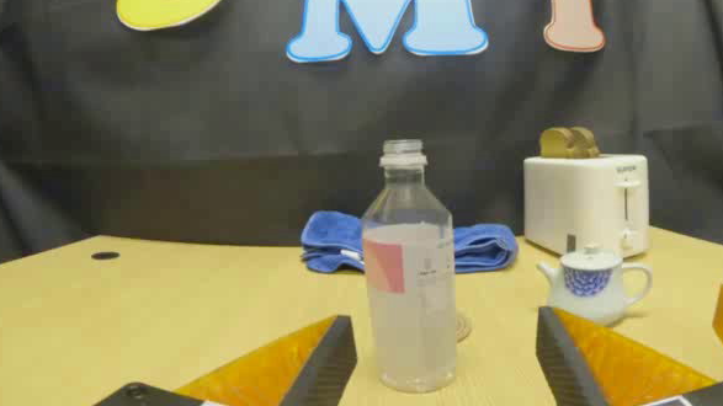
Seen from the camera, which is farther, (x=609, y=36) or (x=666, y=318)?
(x=609, y=36)

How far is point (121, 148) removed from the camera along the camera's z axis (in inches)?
29.94

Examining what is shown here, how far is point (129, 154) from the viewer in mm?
758

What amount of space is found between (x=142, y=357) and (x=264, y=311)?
0.17m

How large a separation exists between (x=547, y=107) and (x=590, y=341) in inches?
25.78

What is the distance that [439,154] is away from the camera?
26.76 inches

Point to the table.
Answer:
(56, 313)

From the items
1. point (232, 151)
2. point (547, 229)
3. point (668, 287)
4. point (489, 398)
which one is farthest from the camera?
point (232, 151)

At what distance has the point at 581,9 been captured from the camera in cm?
61.5

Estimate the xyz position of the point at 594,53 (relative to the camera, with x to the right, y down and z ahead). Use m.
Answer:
(0.452, -0.329, 0.620)

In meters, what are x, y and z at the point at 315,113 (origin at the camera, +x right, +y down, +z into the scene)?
(-0.086, -0.179, 0.690)

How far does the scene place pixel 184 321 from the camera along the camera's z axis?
0.41m

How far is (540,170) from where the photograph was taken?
0.60m

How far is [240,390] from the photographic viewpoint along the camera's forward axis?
0.324 feet

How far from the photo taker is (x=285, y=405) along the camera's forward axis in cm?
9.2

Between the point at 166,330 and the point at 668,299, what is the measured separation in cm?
55.9

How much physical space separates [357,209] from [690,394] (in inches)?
25.76

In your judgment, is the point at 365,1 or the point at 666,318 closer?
the point at 666,318

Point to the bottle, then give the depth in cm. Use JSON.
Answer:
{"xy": [411, 276], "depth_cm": 25.3}
